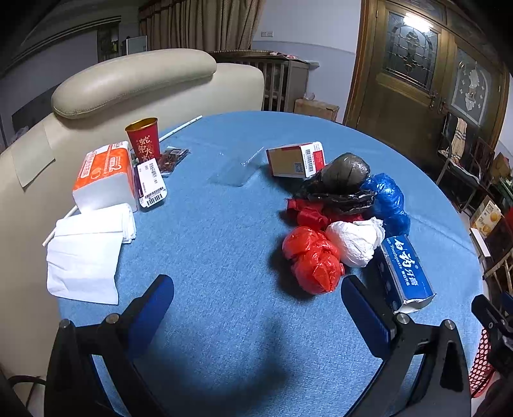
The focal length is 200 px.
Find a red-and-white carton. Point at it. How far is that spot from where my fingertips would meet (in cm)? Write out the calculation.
Where the fingertips would meet: at (254, 271), depth ≈ 13.1 cm
Red-and-white carton: at (296, 160), depth ≈ 26.6 cm
Forward = object depth − fingertip depth = 26.6 − 13.1 = 13.5 cm
Right of the fingertips ≈ 5.9 cm
Down from the fingertips ≈ -12.0 cm
Distance = √(forward² + right² + down²) = √(13.5² + 5.9² + (-12.0)²) = 19.0 cm
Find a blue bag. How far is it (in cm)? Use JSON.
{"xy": [388, 199], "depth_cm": 20.0}
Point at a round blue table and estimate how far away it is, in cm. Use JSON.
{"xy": [224, 243], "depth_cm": 22.8}
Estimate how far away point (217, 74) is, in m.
0.564
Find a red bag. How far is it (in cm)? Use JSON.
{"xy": [312, 259], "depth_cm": 16.2}
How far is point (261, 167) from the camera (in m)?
0.350
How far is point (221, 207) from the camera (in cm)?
27.1
